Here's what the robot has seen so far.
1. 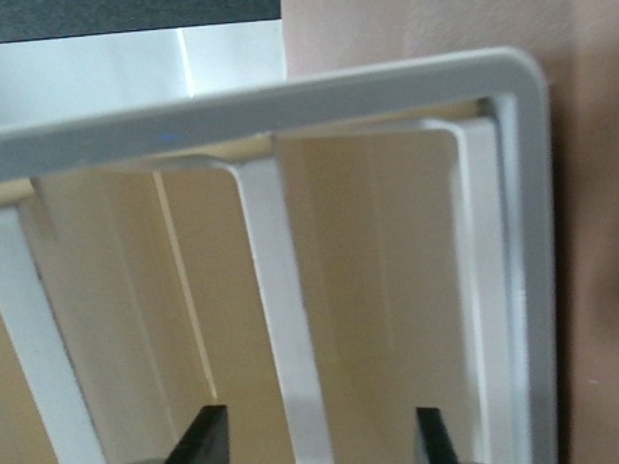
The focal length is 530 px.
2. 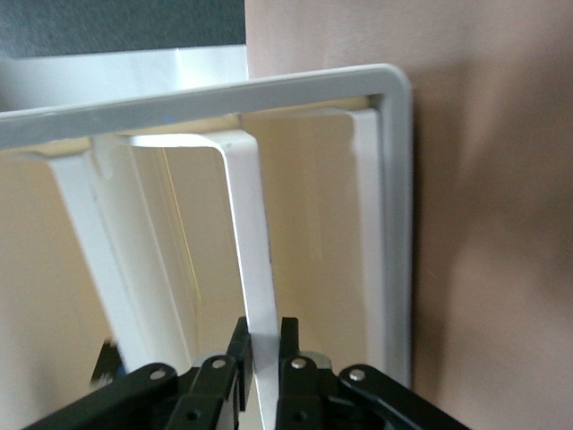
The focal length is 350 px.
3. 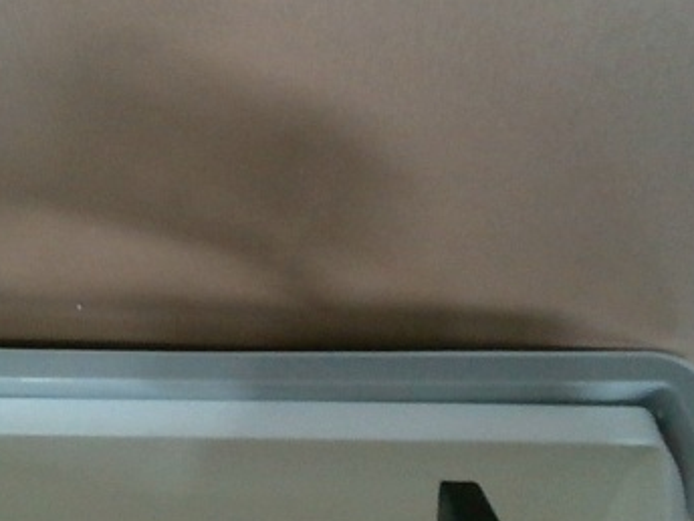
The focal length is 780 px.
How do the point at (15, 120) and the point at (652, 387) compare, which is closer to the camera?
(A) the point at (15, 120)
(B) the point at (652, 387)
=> (A) the point at (15, 120)
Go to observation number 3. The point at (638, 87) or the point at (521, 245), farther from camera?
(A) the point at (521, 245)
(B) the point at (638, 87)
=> (A) the point at (521, 245)
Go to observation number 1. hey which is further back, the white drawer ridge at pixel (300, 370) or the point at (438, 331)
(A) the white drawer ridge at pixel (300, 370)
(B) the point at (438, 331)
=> (B) the point at (438, 331)
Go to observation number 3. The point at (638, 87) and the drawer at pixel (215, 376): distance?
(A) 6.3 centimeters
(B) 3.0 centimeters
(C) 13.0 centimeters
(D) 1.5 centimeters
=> (C) 13.0 centimeters
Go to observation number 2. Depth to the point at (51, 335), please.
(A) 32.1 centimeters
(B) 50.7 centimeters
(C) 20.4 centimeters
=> (C) 20.4 centimeters
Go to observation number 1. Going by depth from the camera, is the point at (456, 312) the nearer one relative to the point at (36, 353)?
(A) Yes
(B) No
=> (B) No
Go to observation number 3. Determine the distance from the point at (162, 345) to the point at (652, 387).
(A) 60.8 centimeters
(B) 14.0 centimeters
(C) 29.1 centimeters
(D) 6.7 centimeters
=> (B) 14.0 centimeters
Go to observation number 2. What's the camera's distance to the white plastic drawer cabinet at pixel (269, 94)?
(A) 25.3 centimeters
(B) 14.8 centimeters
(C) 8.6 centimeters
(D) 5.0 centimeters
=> (B) 14.8 centimeters
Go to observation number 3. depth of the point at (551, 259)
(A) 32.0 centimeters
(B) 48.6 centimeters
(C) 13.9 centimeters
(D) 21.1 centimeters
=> (D) 21.1 centimeters
